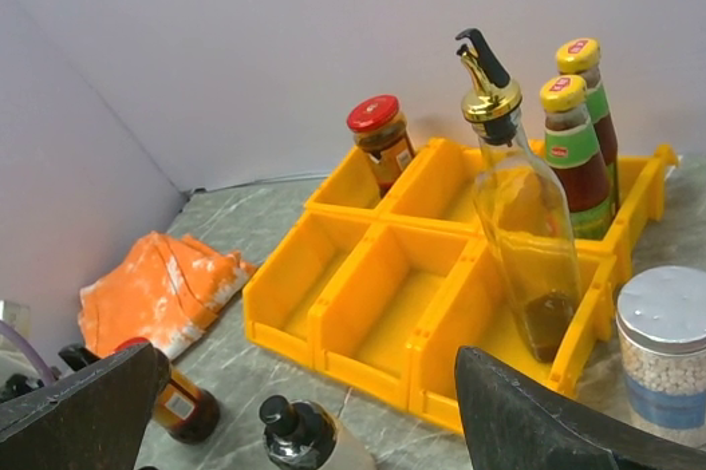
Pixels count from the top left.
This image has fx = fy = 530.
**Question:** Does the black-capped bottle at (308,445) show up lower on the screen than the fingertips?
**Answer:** Yes.

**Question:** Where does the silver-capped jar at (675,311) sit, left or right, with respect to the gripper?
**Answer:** That's right.

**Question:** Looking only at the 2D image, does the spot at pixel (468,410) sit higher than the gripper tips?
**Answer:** No.

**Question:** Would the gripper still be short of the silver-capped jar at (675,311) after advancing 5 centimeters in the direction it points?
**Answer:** Yes.

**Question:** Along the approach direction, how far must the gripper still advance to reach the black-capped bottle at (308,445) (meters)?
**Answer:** 0.088 meters more.

